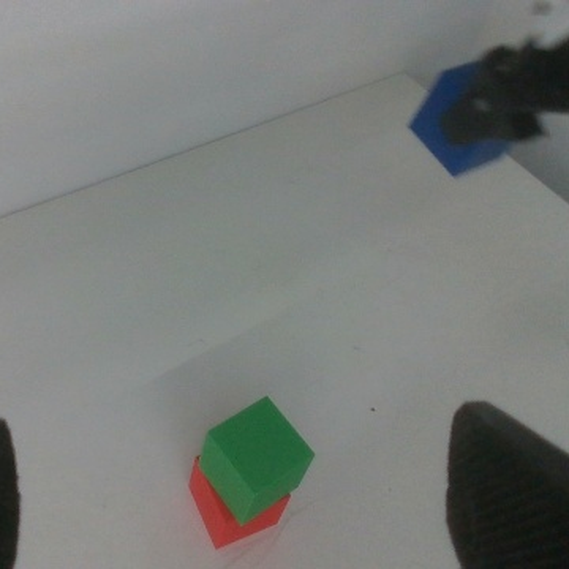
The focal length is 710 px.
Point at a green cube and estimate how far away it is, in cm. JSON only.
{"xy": [255, 452], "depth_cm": 43.7}
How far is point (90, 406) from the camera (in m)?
0.584
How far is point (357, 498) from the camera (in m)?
0.550
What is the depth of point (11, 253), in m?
0.675
